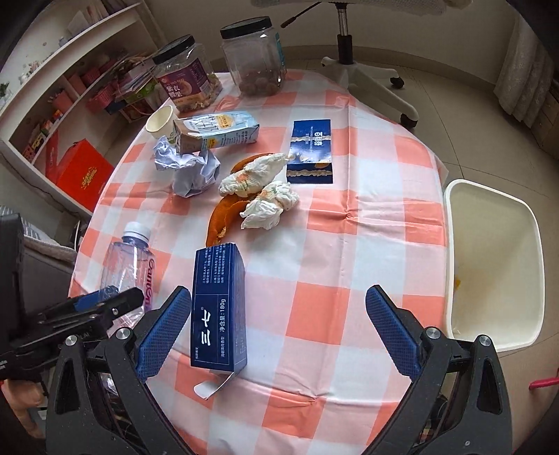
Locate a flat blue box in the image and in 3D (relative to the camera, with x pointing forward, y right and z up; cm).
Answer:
[311,151], at (26.0, 4.0, 9.9)

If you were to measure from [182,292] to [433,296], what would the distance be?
0.228 meters

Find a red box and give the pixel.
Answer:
[82,175]

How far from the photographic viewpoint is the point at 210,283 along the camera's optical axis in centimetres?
17.4

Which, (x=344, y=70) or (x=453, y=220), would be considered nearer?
(x=453, y=220)

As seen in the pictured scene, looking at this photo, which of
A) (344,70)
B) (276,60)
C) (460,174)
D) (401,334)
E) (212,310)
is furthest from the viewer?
(344,70)

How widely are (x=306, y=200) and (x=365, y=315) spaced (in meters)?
0.144

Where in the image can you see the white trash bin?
(496, 259)

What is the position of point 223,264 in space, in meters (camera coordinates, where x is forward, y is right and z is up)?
(0.179, -0.049, -0.031)

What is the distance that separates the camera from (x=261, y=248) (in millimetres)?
239

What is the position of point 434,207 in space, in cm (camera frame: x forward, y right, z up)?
(21.4, 19.0, 2.6)

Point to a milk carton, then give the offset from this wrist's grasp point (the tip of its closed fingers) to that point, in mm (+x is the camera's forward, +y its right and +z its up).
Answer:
(217, 133), offset (134, -86, 165)

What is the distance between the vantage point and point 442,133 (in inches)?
22.41

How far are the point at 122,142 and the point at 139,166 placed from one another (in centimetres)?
104.0

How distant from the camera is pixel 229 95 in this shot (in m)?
0.389

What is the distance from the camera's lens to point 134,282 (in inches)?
6.66

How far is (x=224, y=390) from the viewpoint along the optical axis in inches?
6.97

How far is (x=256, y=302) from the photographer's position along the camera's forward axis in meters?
0.215

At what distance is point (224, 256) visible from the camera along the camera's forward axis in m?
0.182

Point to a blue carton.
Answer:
(218, 308)

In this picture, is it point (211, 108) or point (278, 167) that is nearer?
point (278, 167)

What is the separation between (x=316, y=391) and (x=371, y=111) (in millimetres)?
409

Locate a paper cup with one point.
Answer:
[161, 123]
